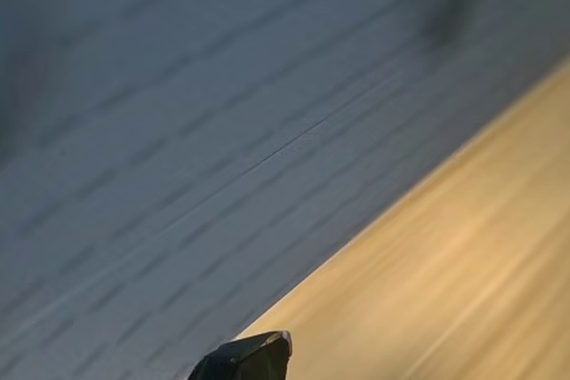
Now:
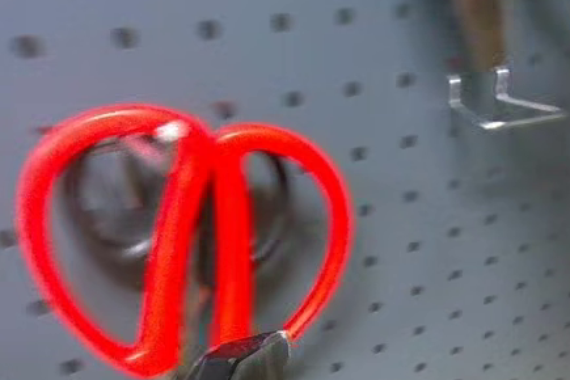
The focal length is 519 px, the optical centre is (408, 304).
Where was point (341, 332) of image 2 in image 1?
[36, 90]
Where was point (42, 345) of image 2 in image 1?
out of view
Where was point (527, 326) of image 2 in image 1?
[330, 66]
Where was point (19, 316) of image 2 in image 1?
out of view
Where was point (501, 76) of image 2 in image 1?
out of view
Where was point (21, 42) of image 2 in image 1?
out of view
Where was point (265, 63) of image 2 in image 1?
out of view
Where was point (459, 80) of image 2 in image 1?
out of view
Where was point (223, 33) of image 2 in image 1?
out of view
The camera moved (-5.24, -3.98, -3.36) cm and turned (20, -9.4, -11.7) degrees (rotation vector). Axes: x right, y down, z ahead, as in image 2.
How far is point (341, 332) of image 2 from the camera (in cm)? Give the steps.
In image 1: (36, 90)
Lens distortion: too large to triangulate
Estimated depth ≈ 24.1 cm
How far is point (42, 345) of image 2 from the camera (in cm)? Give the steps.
In image 1: out of view, so can't triangulate
Estimated depth ≈ 17.2 cm
